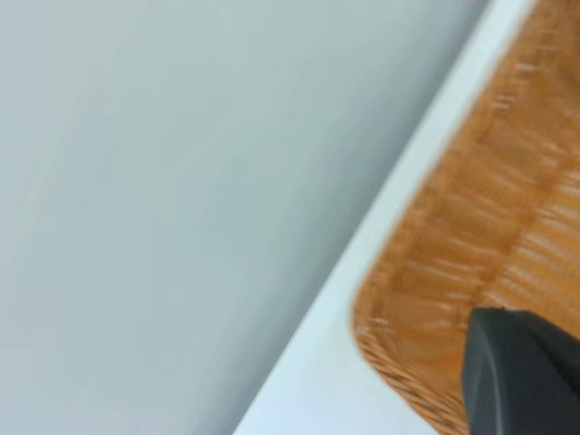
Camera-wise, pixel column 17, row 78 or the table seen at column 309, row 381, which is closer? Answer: pixel column 17, row 78
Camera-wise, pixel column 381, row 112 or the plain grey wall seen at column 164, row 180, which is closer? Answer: the plain grey wall seen at column 164, row 180
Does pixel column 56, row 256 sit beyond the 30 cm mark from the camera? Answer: yep
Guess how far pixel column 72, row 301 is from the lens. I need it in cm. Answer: about 57.8 cm
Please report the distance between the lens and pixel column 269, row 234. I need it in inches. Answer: about 27.4 in
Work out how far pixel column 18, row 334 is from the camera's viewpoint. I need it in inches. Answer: about 22.0 in
